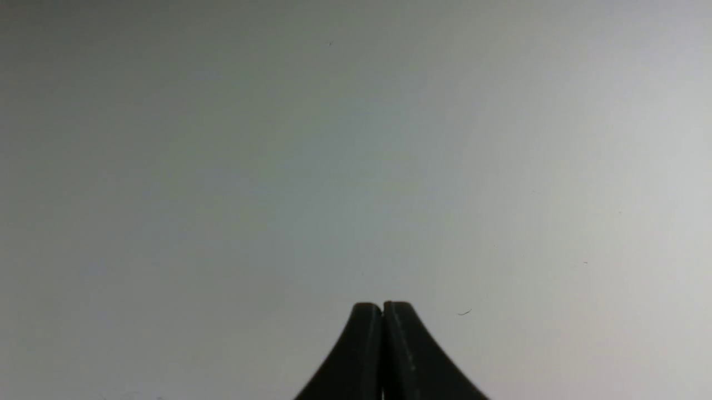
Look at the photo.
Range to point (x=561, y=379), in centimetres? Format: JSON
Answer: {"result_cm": 35.8}
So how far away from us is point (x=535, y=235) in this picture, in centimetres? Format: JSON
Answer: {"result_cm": 37.0}
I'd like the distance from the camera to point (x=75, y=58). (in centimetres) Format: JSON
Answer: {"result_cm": 38.2}
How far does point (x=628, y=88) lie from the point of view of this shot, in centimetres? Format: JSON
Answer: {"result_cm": 38.5}
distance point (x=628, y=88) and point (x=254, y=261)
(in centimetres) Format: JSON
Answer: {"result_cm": 31.0}
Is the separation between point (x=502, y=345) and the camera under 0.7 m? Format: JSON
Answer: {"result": true}
